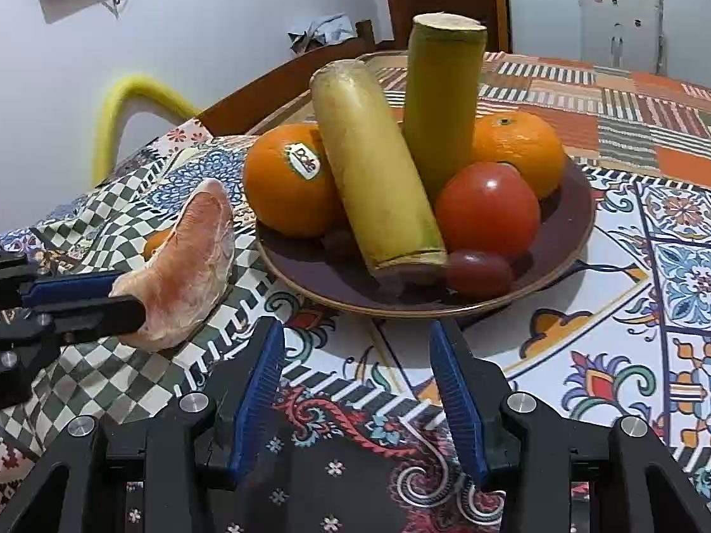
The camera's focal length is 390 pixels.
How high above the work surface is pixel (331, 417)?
0 millimeters.
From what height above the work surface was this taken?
142 millimeters.
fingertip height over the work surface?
35 millimeters.
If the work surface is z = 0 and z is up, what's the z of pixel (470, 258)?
37 millimeters.
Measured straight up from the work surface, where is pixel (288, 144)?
67 millimeters.
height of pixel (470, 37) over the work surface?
110 millimeters.
